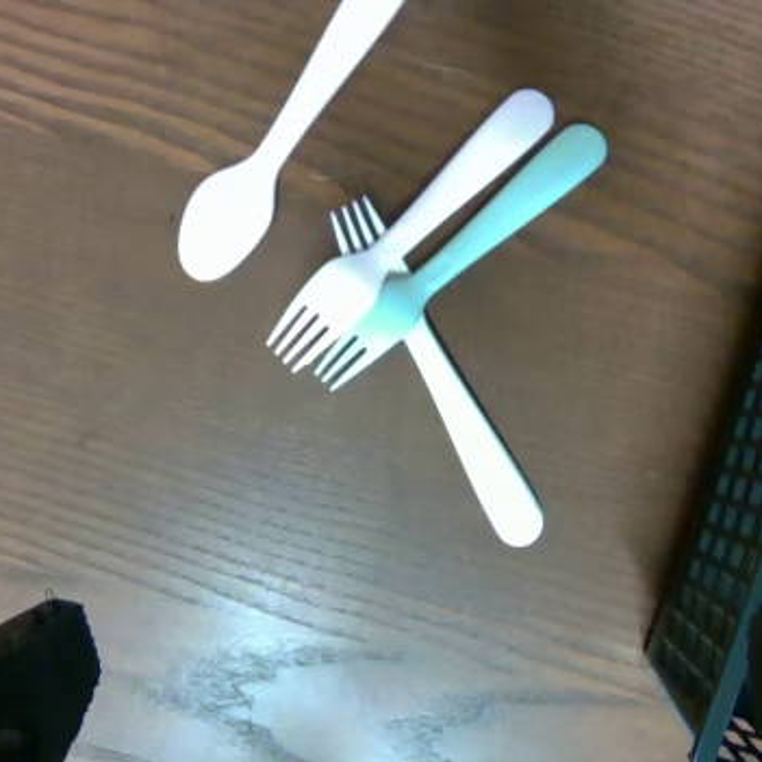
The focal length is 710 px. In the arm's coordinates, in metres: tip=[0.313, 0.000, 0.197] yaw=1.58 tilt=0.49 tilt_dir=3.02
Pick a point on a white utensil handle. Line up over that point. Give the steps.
White utensil handle: pixel (491, 470)
Where the gripper would land: (375, 483)
Gap right in the image ≈ 0.050 m
Gap up in the image ≈ 0.006 m
Image right, in the arm's axes = (cos(yaw), sin(yaw)) = (cos(1.58), sin(1.58)) = (-0.009, 1.000)
Image up, in the arm's axes = (-sin(yaw), cos(yaw)) = (-1.000, -0.009)
Move = gap right × image right + gap up × image up = 0.050 × (-0.009, 1.000) + 0.006 × (-1.000, -0.009) = (-0.006, 0.050) m
Goal = tip + move = (0.313, 0.000) + (-0.006, 0.050) = (0.307, 0.050) m
Length of the move = √((-0.006)² + 0.050²) = 0.050 m
Lined up already (within 0.02 m)? 0.050 ≥ 0.02, so no
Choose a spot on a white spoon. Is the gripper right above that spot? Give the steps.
White spoon: pixel (226, 218)
Where the gripper would land: (375, 483)
Gap right in the image ≈ -0.063 m
Gap up in the image ≈ 0.111 m
Image right, in the arm's axes = (cos(yaw), sin(yaw)) = (cos(1.58), sin(1.58)) = (-0.009, 1.000)
Image up, in the arm's axes = (-sin(yaw), cos(yaw)) = (-1.000, -0.009)
Move = gap right × image right + gap up × image up = -0.063 × (-0.009, 1.000) + 0.111 × (-1.000, -0.009) = (-0.110, -0.064) m
Goal = tip + move = (0.313, 0.000) + (-0.110, -0.064) = (0.203, -0.064) m
Length of the move = √((-0.110)² + (-0.064)²) = 0.127 m
Lined up (within 0.02 m)? 0.127 ≥ 0.02, so no
